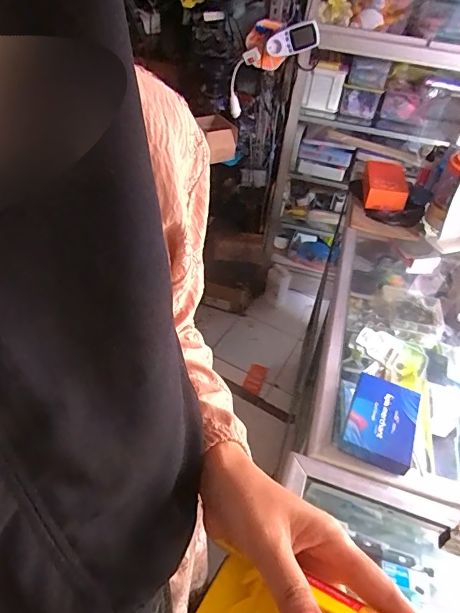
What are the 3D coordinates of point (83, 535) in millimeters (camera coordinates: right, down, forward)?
(-79, 124, 228)

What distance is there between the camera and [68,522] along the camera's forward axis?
217 mm

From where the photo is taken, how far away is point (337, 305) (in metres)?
0.800

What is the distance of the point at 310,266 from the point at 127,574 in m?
2.027

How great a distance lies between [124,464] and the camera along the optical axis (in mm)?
222

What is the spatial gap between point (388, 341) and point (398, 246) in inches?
12.78

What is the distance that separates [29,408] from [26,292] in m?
0.053

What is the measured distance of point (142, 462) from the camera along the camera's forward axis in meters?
0.232

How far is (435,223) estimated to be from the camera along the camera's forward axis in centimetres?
101.6

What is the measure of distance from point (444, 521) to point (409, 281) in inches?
28.25

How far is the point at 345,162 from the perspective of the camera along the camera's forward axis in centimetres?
174.2

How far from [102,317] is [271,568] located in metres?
0.172

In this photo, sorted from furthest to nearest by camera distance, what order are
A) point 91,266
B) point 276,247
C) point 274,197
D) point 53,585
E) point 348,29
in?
point 276,247 → point 274,197 → point 348,29 → point 53,585 → point 91,266

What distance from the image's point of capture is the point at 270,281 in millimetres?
2082

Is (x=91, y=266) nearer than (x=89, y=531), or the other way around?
(x=91, y=266)

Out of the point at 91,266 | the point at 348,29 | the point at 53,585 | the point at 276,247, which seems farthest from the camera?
the point at 276,247

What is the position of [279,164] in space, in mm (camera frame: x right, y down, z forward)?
(199, -575, 1707)

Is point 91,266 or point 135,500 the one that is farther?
point 135,500

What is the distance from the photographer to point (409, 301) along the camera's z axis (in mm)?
1018

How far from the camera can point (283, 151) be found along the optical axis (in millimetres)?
1685

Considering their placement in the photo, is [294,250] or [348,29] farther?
[294,250]

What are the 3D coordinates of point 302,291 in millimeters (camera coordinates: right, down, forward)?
(383, -78, 2226)

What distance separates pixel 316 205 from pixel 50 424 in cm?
204.8
